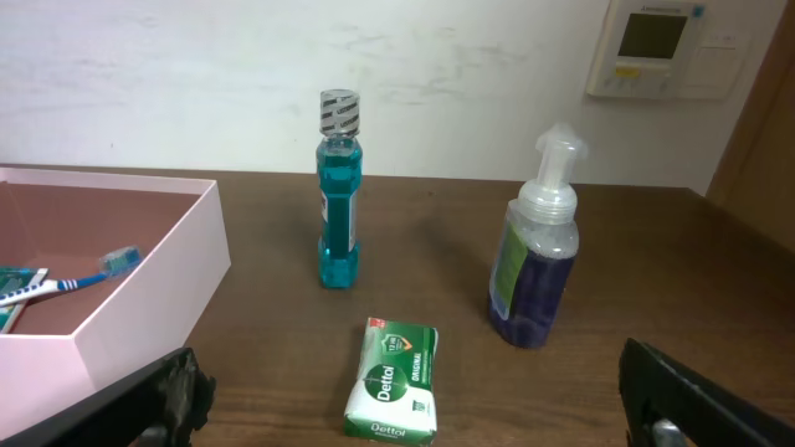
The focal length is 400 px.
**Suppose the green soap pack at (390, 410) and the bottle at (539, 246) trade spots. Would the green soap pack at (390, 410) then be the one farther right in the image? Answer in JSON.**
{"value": "yes"}

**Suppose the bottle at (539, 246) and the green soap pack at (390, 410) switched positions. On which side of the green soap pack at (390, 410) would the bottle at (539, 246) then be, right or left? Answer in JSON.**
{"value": "left"}

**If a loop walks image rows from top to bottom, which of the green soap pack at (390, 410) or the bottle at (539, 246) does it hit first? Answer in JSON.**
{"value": "the bottle"}

